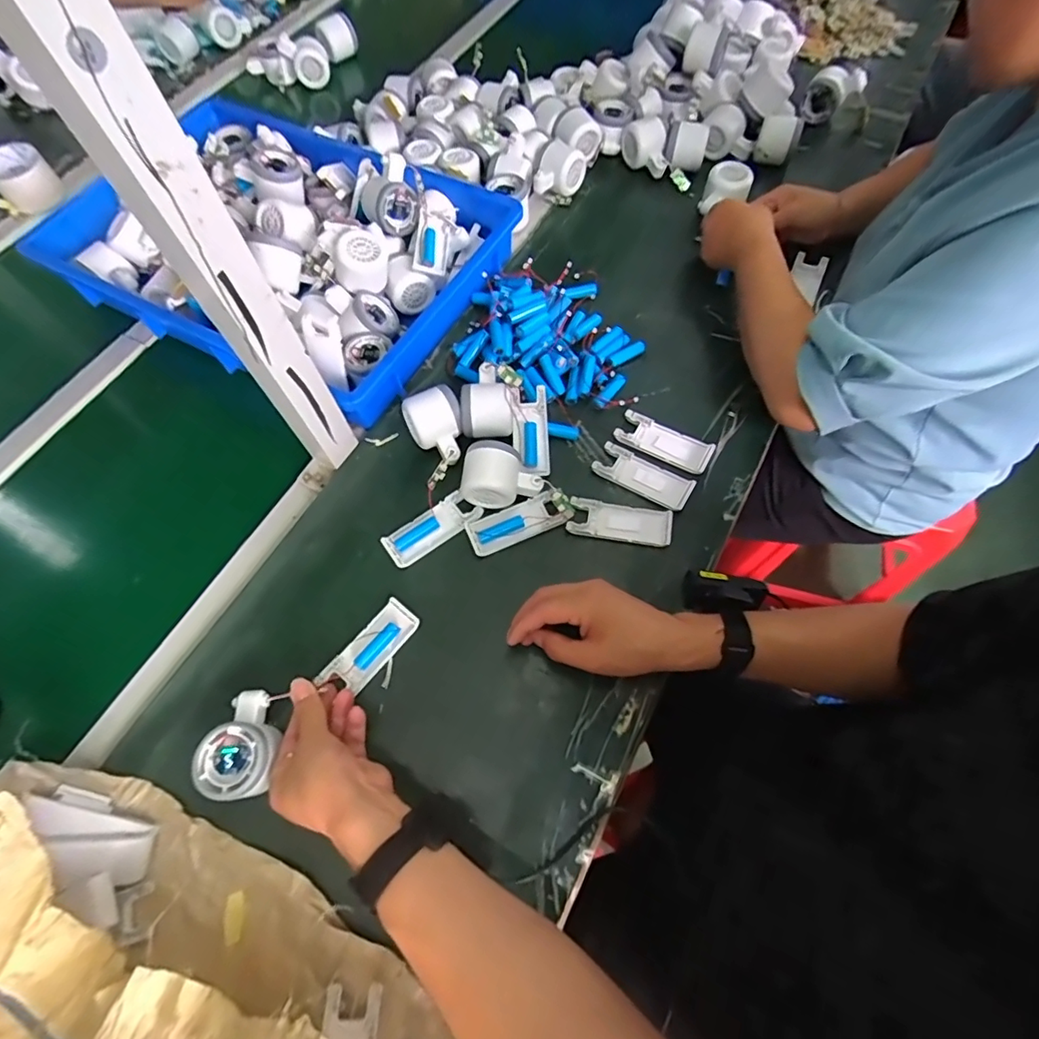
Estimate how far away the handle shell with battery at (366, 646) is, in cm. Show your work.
Edge pixels: (397, 599), (318, 684)
Actual size ≈ 11.0 cm
Size in the image = sqrt((397 - 318)^2 + (684 - 599)^2) = 116 px
Focal length ≈ 530 px
Distance = focal length * actual size / size in the image = 530 * 11.0 / 116 = 50.3 cm
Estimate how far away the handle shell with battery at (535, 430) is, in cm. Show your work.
Edge pixels: (538, 385), (542, 476)
Actual size ≈ 10.1 cm
Size in the image = sqrt((542 - 538)^2 + (476 - 385)^2) = 91 px
Distance = focal length * actual size / size in the image = 530 * 10.1 / 91 = 58.8 cm
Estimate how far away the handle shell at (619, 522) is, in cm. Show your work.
Edge pixels: (565, 524), (671, 540)
Actual size ≈ 11.0 cm
Size in the image = sqrt((671 - 565)^2 + (540 - 524)^2) = 107 px
Distance = focal length * actual size / size in the image = 530 * 11.0 / 107 = 54.5 cm
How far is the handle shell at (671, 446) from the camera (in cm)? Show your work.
Edge pixels: (617, 429), (708, 466)
Actual size ≈ 10.8 cm
Size in the image = sqrt((708 - 617)^2 + (466 - 429)^2) = 98 px
Distance = focal length * actual size / size in the image = 530 * 10.8 / 98 = 58.4 cm
